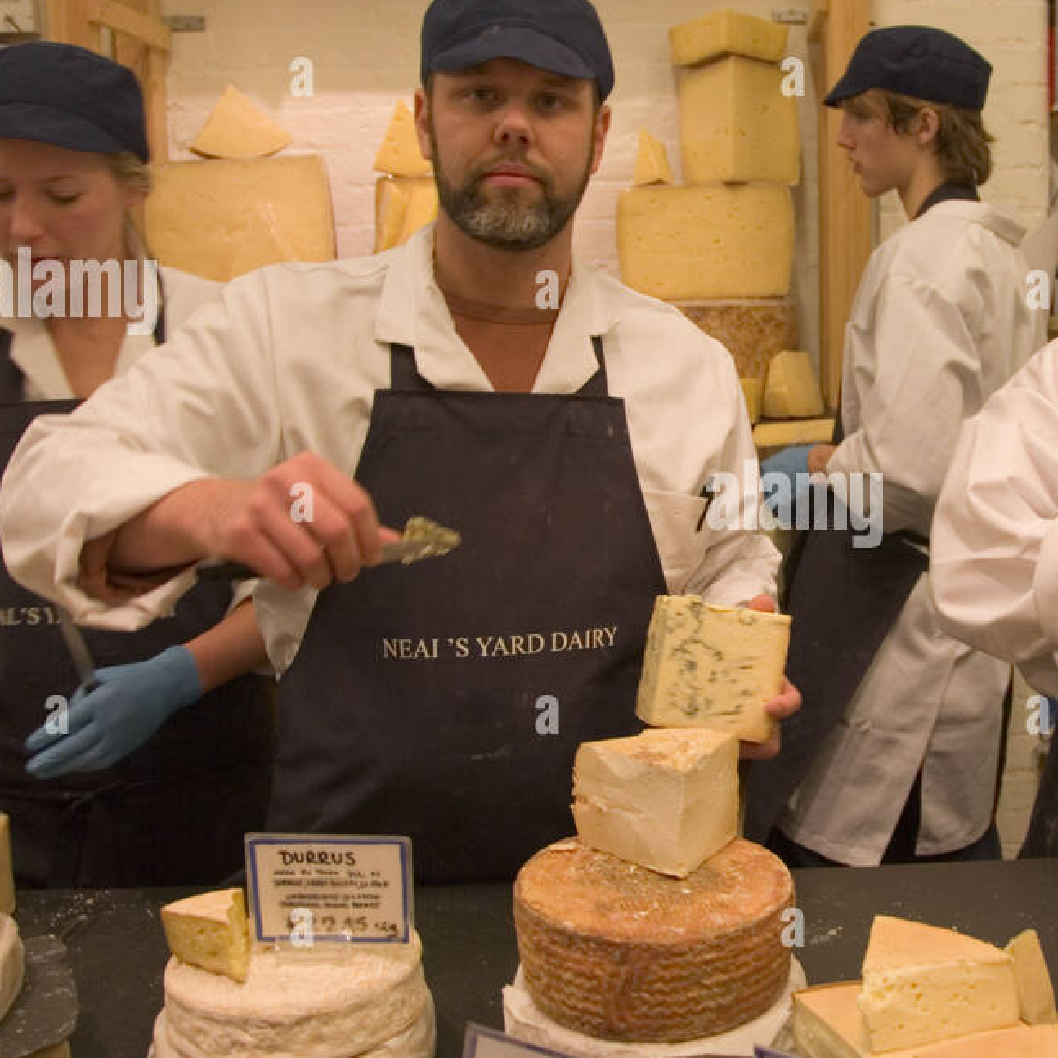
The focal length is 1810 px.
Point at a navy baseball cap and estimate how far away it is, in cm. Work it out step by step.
Position in the image: (515, 26)
Endpoints: (425, 17), (609, 41)
Apparent size = sqrt((609 - 425)**2 + (41 - 17)**2) = 186 px
Actual size ~ 17.0 cm
Distance = focal length * actual size / apparent size = 1810 * 17.0 / 186 = 165.4 cm
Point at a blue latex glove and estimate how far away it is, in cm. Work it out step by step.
Position in the image: (116, 713)
Endpoints: (28, 774), (197, 661)
Apparent size = sqrt((197 - 28)**2 + (774 - 661)**2) = 203 px
Actual size ~ 19.7 cm
Distance = focal length * actual size / apparent size = 1810 * 19.7 / 203 = 175.7 cm
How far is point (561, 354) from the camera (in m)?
1.76
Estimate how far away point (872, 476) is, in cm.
242.6
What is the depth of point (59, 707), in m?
1.84
